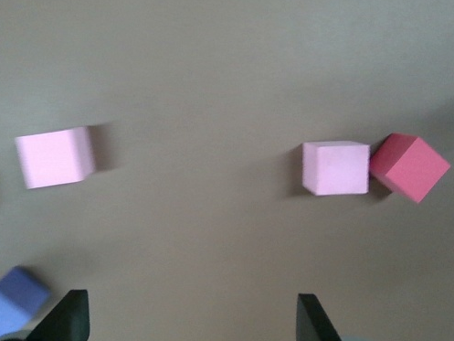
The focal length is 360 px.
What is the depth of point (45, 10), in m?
0.43
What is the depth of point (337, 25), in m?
0.45
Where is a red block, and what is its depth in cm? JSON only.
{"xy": [409, 166], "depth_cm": 43.3}
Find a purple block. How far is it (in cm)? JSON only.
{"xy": [5, 303], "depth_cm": 43.5}
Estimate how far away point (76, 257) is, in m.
0.49
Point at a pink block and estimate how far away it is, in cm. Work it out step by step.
Pixel: (54, 157)
Edges: (51, 131), (60, 184)
Apparent size = √((60 − 51)² + (184 − 131)²) = 54 px
True size ≈ 6.0 cm
Distance = focal length × true size ÷ apparent size = 360 × 6.0 ÷ 54 = 40.0 cm
